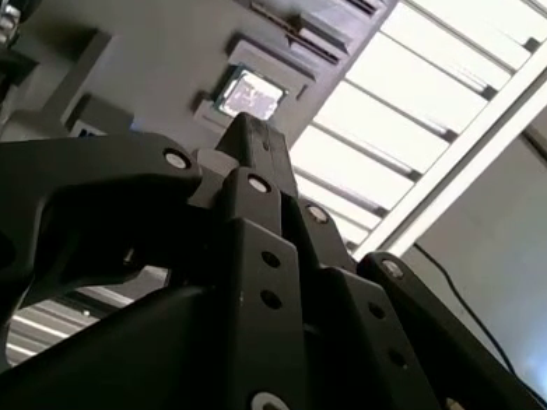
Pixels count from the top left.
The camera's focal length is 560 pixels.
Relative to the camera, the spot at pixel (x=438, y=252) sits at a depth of 159 cm.
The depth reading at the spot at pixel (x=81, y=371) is 7 cm.
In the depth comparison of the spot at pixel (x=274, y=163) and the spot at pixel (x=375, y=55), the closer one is the spot at pixel (x=274, y=163).
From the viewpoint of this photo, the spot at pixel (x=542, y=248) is 161 cm away.
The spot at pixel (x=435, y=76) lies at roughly 38 cm from the camera.
